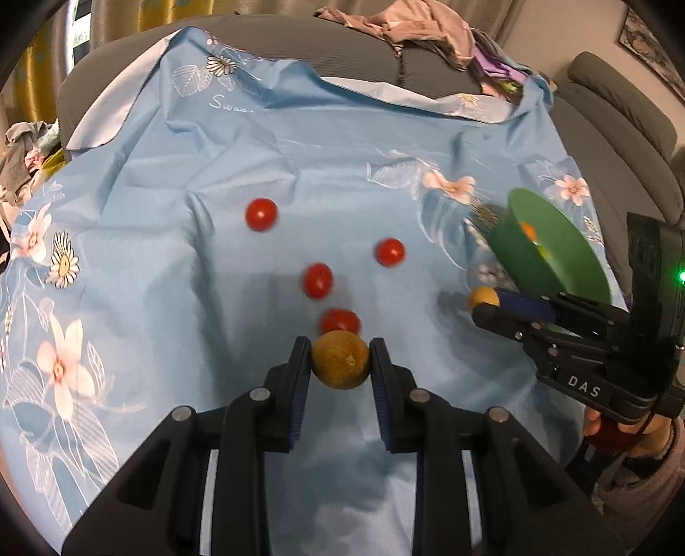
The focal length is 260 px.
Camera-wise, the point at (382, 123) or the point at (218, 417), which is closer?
point at (218, 417)
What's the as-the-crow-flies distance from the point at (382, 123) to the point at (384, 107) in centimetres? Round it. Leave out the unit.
9
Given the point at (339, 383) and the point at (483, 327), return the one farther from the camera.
point at (483, 327)
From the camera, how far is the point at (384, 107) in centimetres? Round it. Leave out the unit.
49
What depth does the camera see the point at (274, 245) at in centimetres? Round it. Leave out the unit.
23
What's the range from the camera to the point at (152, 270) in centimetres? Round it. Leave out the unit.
17
